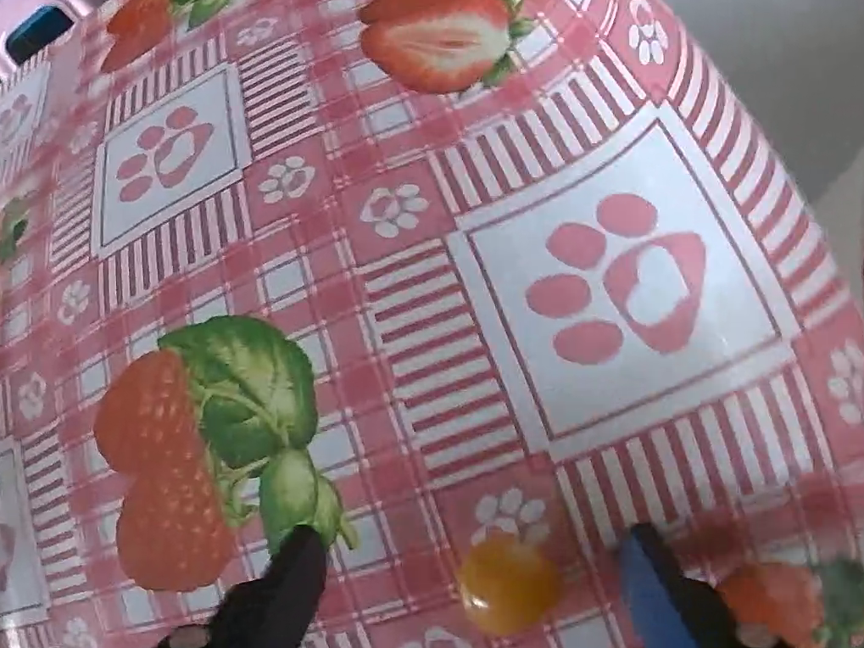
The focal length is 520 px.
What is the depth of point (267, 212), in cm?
15.9
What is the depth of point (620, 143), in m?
0.136
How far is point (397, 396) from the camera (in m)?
0.143
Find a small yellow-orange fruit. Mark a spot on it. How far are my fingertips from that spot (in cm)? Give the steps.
Where the fingertips would meet: pixel (476, 544), depth ≈ 12.9 cm
Small yellow-orange fruit: pixel (510, 583), depth ≈ 11.5 cm
Forward = object depth − fingertip depth = 11.5 − 12.9 = -1.4 cm
Right of the fingertips ≈ 0.8 cm
Down from the fingertips ≈ 0.5 cm
Straight-line distance = √(forward² + right² + down²) = √((-1.4)² + 0.8² + 0.5²) = 1.7 cm
